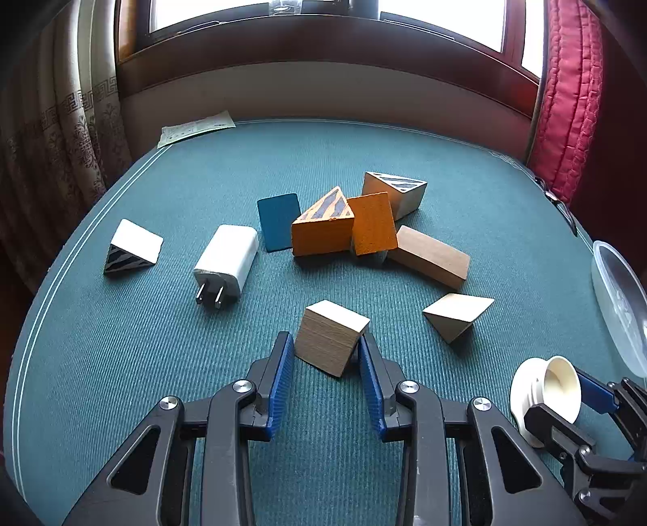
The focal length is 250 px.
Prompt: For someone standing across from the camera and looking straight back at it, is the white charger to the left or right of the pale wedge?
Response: right

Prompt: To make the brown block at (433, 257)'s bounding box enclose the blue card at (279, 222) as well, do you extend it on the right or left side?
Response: left

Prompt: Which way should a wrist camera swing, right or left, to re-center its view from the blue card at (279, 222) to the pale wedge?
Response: right

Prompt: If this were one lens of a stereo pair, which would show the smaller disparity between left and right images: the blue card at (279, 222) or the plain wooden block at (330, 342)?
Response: the blue card

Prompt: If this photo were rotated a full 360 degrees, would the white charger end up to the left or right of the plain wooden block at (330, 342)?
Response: left

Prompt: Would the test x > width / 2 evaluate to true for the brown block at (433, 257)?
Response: yes

